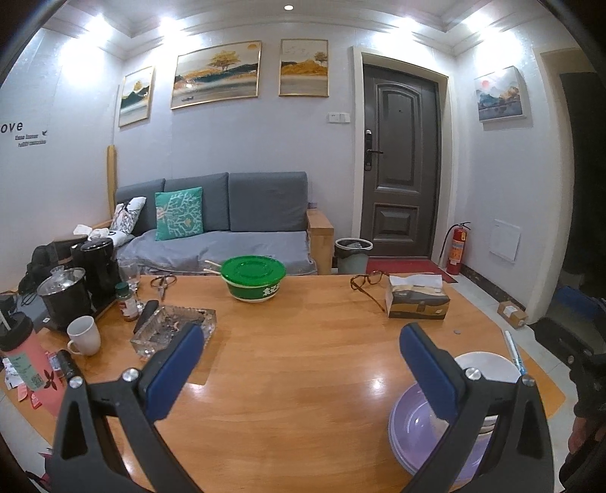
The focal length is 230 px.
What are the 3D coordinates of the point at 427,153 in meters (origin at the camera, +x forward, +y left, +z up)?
(1.911, -1.247, 1.028)

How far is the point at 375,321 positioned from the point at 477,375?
48.2 cm

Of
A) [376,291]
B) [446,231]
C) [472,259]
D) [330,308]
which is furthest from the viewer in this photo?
[446,231]

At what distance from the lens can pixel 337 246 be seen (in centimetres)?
164.9

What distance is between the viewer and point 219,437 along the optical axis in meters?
0.235

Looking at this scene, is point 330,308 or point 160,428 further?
point 330,308

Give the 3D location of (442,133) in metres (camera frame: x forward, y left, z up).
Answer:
(1.789, -1.410, 1.243)

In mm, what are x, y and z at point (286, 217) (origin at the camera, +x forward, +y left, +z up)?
(1742, 121, 293)

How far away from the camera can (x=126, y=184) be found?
1.678 meters

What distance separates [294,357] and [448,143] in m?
2.339

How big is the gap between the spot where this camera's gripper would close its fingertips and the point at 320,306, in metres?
0.468

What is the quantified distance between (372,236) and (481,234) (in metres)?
1.073

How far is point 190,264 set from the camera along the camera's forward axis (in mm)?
1182

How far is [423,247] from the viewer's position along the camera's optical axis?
7.350 feet

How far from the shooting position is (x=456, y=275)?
6.121 feet

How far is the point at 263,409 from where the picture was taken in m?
0.292

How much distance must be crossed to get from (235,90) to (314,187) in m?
1.077

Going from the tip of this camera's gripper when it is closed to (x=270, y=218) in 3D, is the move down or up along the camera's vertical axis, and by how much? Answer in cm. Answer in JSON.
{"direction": "up", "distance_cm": 32.2}

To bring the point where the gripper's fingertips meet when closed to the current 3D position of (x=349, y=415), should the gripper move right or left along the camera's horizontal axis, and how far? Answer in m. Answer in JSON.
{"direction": "right", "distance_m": 0.070}

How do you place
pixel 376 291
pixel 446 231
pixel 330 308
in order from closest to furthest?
pixel 330 308, pixel 376 291, pixel 446 231

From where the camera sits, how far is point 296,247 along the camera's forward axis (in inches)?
55.33

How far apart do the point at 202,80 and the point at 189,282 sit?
1.807m

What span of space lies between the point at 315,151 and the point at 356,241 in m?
0.790

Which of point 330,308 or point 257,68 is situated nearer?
point 330,308

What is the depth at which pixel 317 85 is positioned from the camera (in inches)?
59.19

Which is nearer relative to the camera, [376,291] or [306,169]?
[376,291]

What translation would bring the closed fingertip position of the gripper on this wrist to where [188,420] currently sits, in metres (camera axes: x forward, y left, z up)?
(0.120, 0.169, -0.209)
